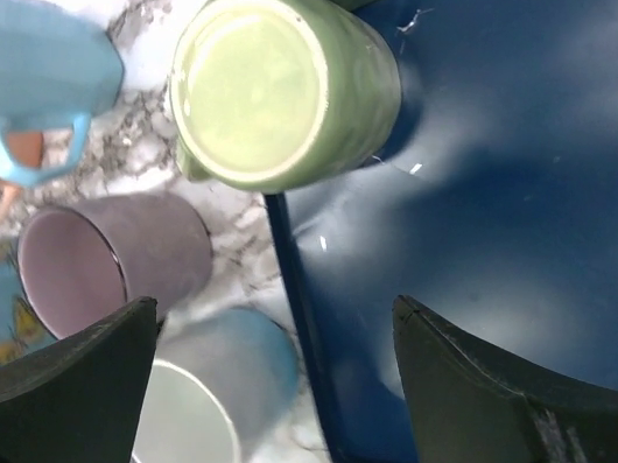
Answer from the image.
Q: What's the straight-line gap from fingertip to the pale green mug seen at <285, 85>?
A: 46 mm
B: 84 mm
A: B: 84 mm
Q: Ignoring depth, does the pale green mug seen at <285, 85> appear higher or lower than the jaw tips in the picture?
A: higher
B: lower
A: A: higher
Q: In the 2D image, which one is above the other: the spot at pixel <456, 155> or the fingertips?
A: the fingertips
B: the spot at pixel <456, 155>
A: B: the spot at pixel <456, 155>
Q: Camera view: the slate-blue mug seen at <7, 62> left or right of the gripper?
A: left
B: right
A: A: left
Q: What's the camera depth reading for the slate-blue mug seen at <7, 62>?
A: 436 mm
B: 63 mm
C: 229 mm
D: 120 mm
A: C: 229 mm
